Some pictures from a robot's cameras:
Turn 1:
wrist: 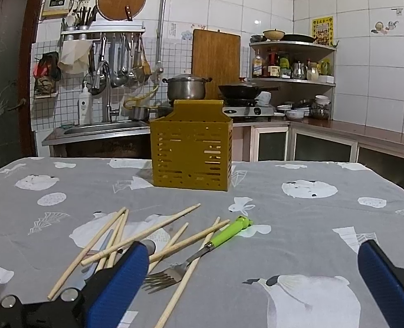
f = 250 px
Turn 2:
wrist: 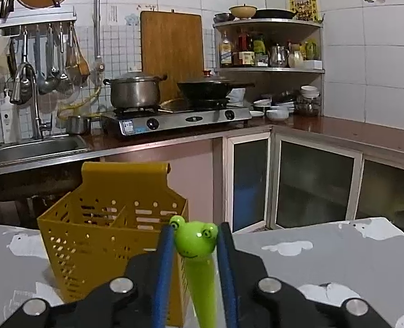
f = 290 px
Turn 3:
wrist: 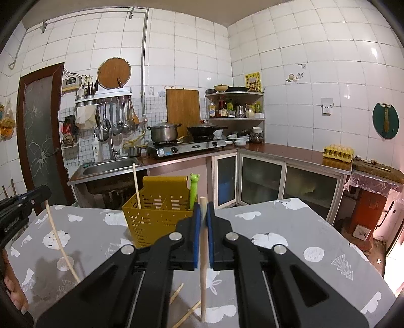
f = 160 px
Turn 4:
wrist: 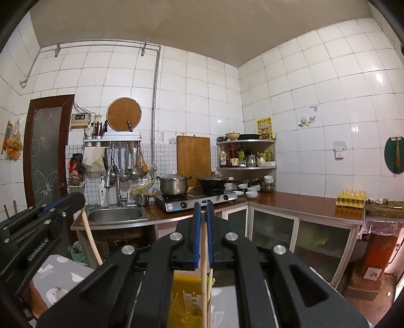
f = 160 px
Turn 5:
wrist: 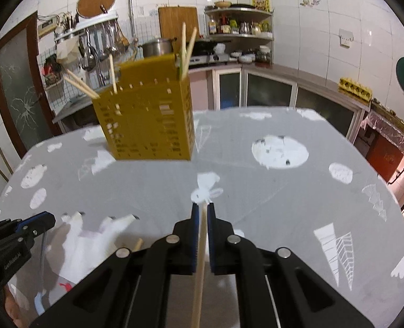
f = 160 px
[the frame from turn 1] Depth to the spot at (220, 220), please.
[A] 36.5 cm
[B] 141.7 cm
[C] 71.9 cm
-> [A] 36.5 cm
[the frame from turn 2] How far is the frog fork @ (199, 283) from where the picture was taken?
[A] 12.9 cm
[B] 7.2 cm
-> [A] 12.9 cm
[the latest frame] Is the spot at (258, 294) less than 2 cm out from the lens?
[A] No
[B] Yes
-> [A] No
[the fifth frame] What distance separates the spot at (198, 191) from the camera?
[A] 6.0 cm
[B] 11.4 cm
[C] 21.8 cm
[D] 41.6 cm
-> [C] 21.8 cm
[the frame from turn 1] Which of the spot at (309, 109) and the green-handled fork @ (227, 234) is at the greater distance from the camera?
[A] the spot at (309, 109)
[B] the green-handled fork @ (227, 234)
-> [A] the spot at (309, 109)
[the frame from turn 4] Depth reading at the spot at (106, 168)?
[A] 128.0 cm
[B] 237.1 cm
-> [A] 128.0 cm
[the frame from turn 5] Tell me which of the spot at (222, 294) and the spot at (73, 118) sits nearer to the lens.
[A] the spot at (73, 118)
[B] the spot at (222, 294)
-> [B] the spot at (222, 294)
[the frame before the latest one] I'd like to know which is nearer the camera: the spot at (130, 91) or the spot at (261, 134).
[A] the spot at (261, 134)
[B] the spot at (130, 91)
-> [B] the spot at (130, 91)
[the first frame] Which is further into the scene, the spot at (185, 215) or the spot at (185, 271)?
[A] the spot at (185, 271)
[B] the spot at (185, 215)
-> [B] the spot at (185, 215)
